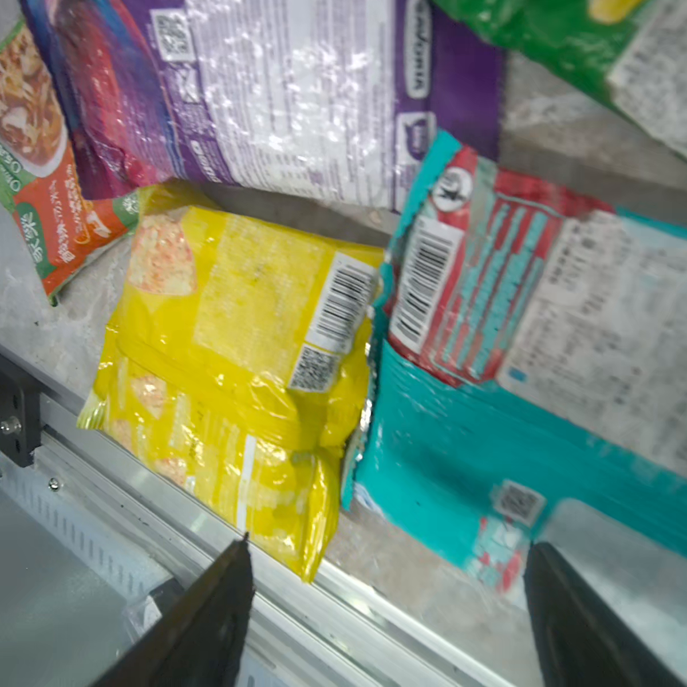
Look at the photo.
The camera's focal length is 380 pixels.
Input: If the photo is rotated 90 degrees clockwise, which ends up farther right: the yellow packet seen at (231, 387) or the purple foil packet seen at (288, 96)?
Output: the purple foil packet
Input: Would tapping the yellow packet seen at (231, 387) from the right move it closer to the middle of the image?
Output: no
